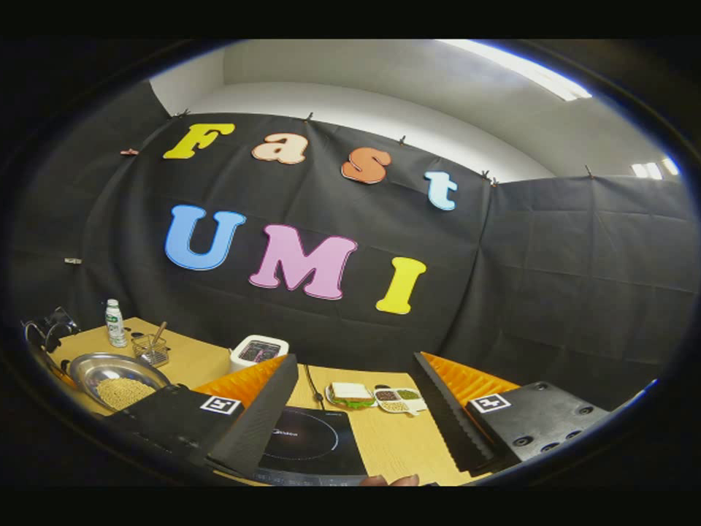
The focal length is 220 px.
### Taking 2000 millimetres as the threshold, is the spot at pixel (404, 321) beyond it from the camera? (Y/N)
N

### Please tell me the depth of the cooktop located at (309, 438) as seen from the camera.
approximately 308 millimetres

### The divided bean dish located at (399, 398) — depth?
approximately 590 millimetres

### How far into the scene is the spot at pixel (433, 212), counting from the camera?
approximately 995 millimetres

### Please estimate how far the cooktop located at (309, 438) lies from the divided bean dish located at (399, 398).
approximately 391 millimetres

### Quick check: how far is the spot at pixel (420, 406) from the sandwich plate located at (351, 394)?
approximately 240 millimetres

### Can you tell how far the spot at pixel (487, 242) is from the camera?
approximately 1019 millimetres

